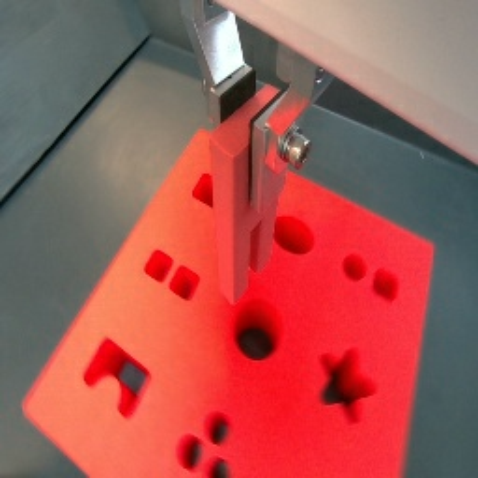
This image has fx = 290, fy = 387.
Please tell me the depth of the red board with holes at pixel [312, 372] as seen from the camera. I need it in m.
0.200 metres
